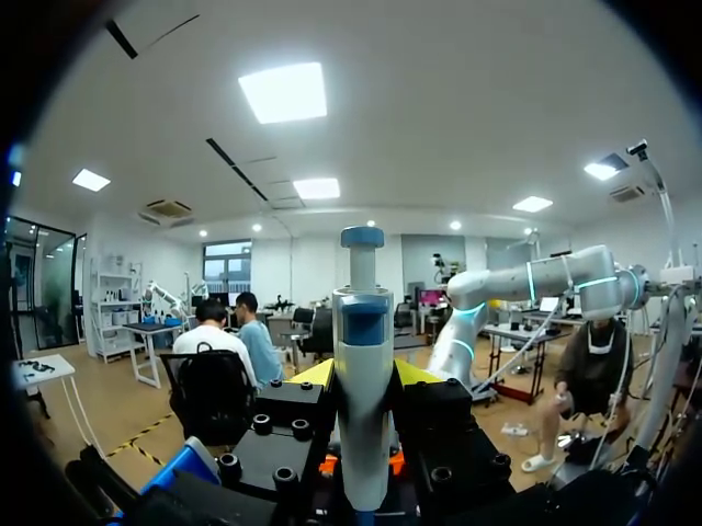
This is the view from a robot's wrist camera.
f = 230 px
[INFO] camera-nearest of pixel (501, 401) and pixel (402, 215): pixel (501, 401)
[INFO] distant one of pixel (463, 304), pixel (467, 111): pixel (467, 111)
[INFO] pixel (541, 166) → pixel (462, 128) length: 135 centimeters
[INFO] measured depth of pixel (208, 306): 115 centimeters
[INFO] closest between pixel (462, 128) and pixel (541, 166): pixel (462, 128)
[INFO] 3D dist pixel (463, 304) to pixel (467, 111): 182 centimeters
